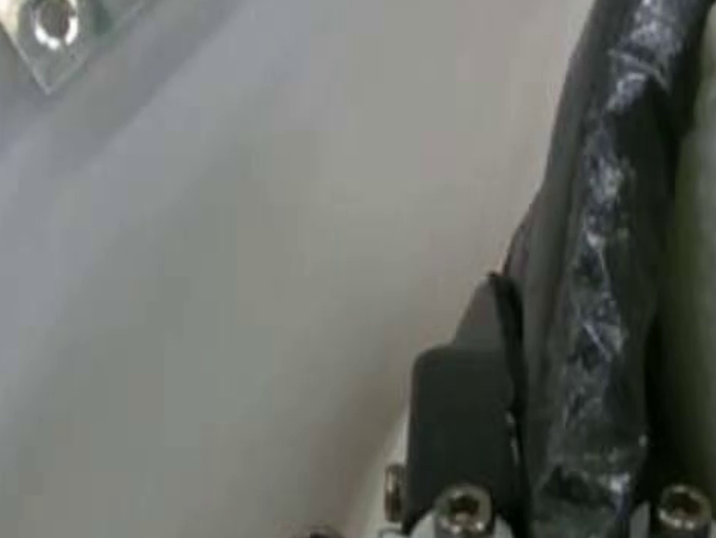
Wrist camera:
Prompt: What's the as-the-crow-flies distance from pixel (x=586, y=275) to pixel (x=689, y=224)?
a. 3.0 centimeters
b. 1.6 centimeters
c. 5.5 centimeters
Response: a

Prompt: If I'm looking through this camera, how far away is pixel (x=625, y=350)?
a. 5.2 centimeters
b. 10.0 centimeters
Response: b

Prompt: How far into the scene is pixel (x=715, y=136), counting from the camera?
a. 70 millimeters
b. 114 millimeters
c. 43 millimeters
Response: b

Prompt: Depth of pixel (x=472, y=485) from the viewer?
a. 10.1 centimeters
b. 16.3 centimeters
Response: a

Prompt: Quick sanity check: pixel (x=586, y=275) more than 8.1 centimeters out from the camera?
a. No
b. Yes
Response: b

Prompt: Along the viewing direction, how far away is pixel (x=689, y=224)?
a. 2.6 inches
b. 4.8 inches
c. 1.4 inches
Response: b

